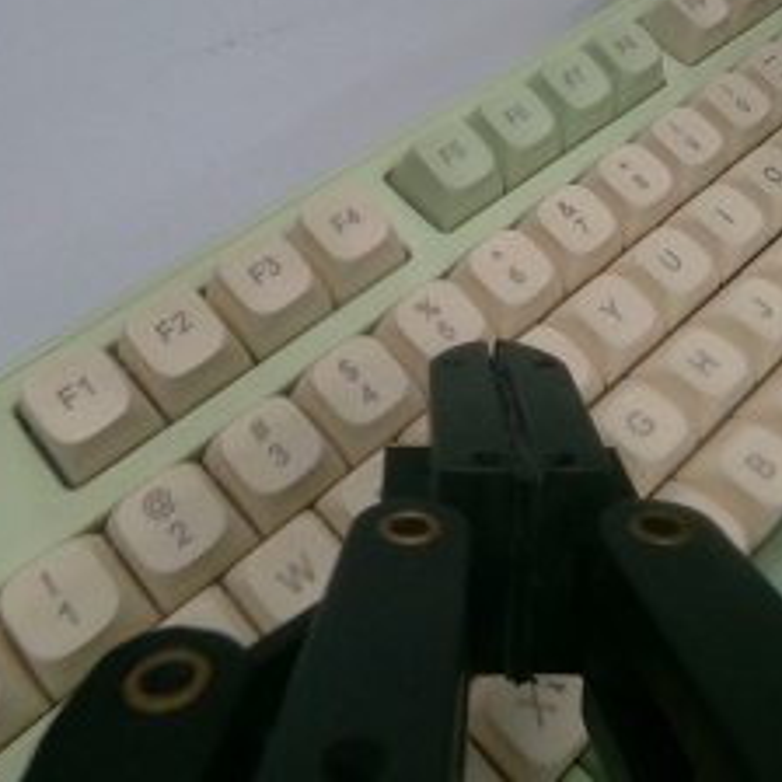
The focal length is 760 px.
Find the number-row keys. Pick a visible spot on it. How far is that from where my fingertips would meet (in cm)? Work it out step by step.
Where the fingertips would meet: at (477, 414), depth ~ 11.4 cm
Number-row keys: at (361, 396), depth ~ 13.0 cm
Ahead = object depth - fingertip depth = 13.0 - 11.4 = 1.6 cm
Right of the fingertips ~ -1.8 cm
Down from the fingertips ~ -0.2 cm
Distance = sqrt(ahead**2 + right**2 + down**2) = sqrt(1.6**2 + (-1.8)**2 + (-0.2)**2) = 2.4 cm
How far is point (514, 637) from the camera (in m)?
0.076
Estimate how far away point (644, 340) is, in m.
0.146
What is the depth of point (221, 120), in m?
0.214
